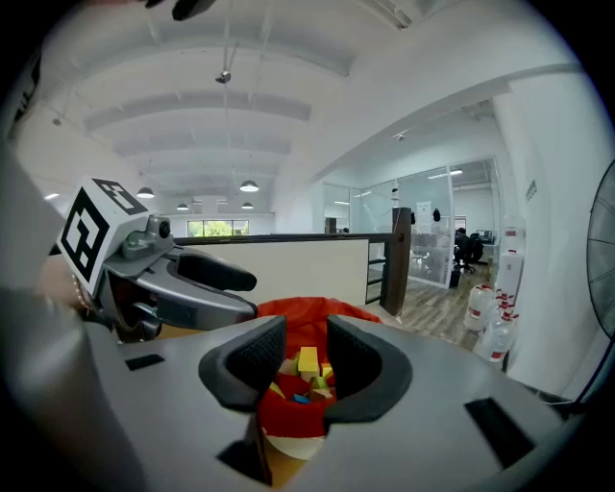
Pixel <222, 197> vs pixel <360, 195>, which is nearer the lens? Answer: pixel <360, 195>
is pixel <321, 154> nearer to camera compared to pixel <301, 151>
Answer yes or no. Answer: yes
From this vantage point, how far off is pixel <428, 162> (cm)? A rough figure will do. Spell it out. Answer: two hundred seventeen centimetres
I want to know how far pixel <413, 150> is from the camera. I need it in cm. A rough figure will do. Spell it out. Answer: two hundred thirty-six centimetres
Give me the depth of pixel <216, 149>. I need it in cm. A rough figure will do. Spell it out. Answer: three hundred twenty-four centimetres
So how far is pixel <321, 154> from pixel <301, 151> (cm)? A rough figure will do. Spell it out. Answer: one hundred seven centimetres
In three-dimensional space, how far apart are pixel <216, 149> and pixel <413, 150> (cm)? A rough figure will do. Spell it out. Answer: four hundred ninety-one centimetres
